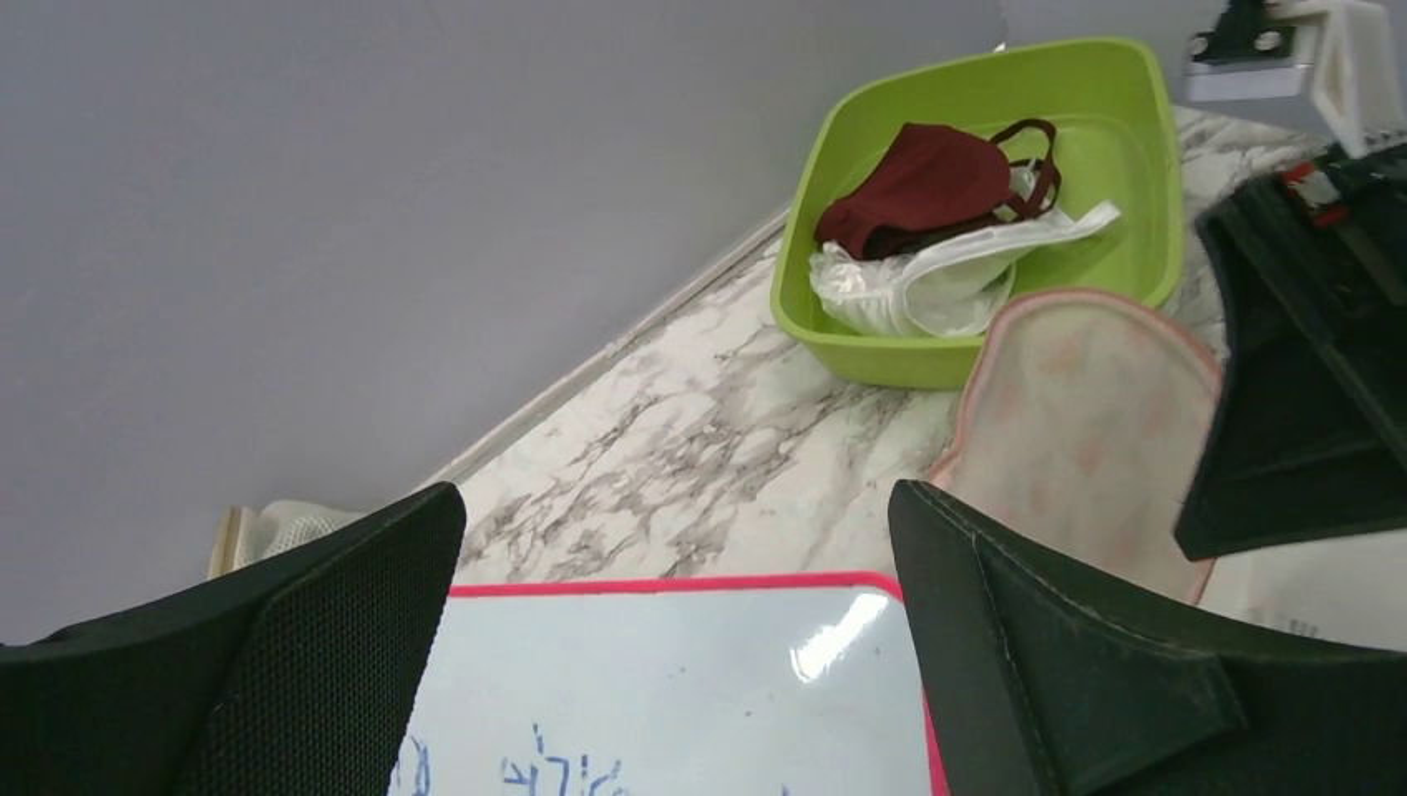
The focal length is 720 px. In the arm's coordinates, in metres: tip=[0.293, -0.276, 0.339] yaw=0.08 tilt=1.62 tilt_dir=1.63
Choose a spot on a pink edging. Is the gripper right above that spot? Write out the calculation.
Pink edging: pixel (808, 579)
Spot straight below the gripper: (863, 763)
Gap right in the image ~ -0.007 m
Gap up in the image ~ 0.064 m
Image right, in the arm's axes = (cos(yaw), sin(yaw)) = (cos(0.08), sin(0.08)) = (0.997, 0.080)
Image up, in the arm's axes = (-sin(yaw), cos(yaw)) = (-0.080, 0.997)
Move = gap right * image right + gap up * image up = -0.007 * (0.997, 0.080) + 0.064 * (-0.080, 0.997) = (-0.012, 0.063) m
Target = tip + move = (0.293, -0.276) + (-0.012, 0.063) = (0.281, -0.213) m
Distance to move = sqrt((-0.012)**2 + 0.063**2) = 0.064 m
Lined up (within 0.02 m)? 0.064 >= 0.02, so no
